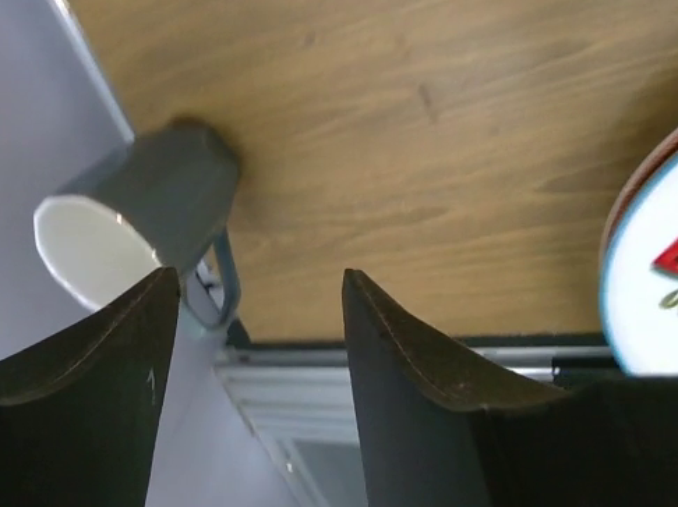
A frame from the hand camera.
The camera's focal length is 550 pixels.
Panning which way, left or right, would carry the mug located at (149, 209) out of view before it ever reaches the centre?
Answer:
Right
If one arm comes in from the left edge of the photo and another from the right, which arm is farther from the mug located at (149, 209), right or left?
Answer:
Right
